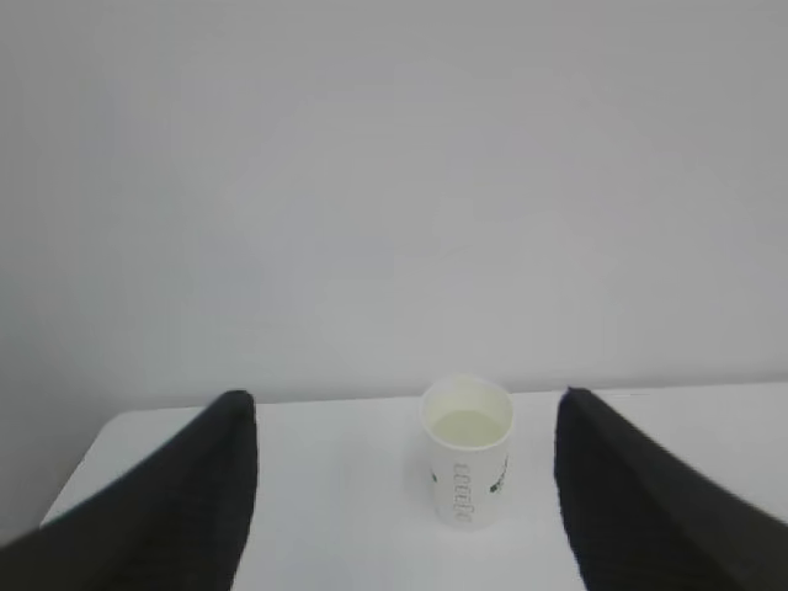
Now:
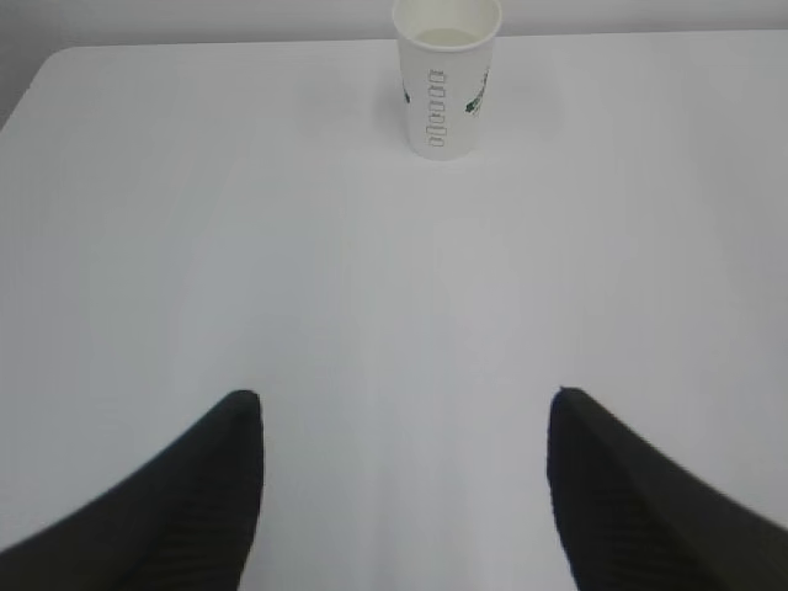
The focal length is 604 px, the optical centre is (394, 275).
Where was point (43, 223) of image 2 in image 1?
out of view
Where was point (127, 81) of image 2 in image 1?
hidden
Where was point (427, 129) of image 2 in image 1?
[455, 507]
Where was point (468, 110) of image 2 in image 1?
[492, 490]
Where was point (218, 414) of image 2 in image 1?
on the gripper
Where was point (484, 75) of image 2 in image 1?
[504, 461]
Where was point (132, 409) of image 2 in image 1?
out of view
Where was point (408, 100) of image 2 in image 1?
[435, 480]
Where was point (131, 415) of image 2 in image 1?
out of view
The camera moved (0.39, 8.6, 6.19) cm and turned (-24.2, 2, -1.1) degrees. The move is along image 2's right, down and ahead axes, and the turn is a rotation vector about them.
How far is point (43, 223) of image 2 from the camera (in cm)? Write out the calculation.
Same point in image 1: out of view, so can't triangulate
Depth ≈ 48.2 cm
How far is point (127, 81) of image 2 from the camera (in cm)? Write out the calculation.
Same point in image 1: hidden, so can't triangulate
Depth ≈ 59.5 cm
